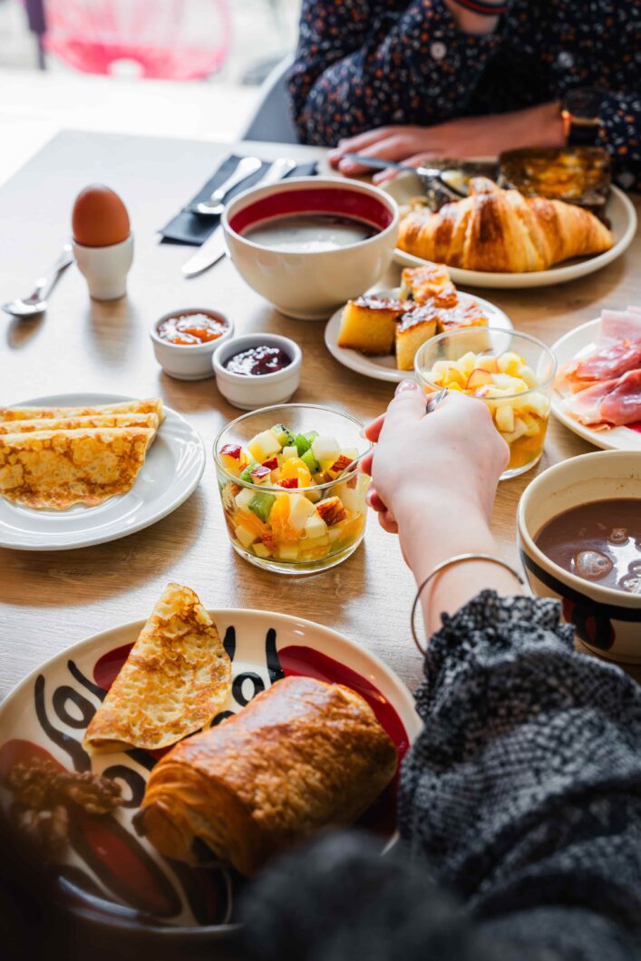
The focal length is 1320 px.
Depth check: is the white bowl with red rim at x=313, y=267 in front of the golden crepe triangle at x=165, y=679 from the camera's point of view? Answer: No
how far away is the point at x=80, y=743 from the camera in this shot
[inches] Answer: ~26.9 inches
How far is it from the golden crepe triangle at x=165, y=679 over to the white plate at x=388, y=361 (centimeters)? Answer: ~35.9 centimeters
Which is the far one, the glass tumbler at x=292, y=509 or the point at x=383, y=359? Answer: The point at x=383, y=359
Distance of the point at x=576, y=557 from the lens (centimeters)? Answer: ~72.2 centimeters
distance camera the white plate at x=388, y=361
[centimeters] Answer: ~97.5 centimeters
